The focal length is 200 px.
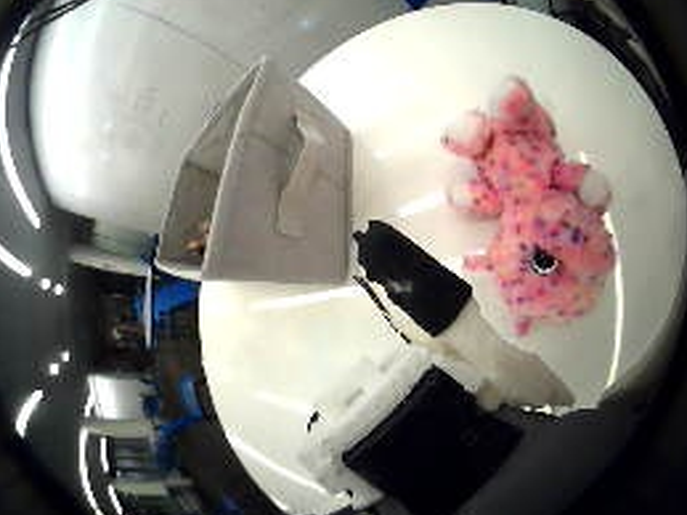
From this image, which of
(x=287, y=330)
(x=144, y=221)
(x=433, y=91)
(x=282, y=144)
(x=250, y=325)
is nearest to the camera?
(x=282, y=144)

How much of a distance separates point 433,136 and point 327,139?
12.5 centimetres

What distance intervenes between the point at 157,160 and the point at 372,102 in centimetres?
257.3

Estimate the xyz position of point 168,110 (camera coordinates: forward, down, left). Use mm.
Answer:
(1014, -1222, 1505)

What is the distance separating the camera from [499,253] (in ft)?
0.335

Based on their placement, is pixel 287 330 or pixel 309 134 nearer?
pixel 309 134

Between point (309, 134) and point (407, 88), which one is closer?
point (309, 134)

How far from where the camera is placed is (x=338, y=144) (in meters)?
0.231

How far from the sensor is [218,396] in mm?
387

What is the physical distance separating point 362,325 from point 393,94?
1.019 feet

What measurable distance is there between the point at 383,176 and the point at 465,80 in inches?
6.75

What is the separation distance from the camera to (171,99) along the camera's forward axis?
932mm

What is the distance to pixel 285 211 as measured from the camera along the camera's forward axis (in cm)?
15.7

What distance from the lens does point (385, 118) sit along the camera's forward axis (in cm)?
23.1

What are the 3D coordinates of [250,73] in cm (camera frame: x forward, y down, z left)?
(15.1, -20.7, 10.3)

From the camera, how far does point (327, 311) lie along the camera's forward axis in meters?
0.248

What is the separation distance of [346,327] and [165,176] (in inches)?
112.12

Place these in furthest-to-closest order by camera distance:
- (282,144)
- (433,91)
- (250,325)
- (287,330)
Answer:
1. (250,325)
2. (287,330)
3. (433,91)
4. (282,144)

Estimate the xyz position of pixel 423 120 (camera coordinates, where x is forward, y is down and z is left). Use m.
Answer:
(0.200, -0.162, -0.101)

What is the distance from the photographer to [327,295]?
0.251 metres

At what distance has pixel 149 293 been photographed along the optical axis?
1459mm

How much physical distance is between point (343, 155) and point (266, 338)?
1.005ft

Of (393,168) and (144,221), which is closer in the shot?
(393,168)
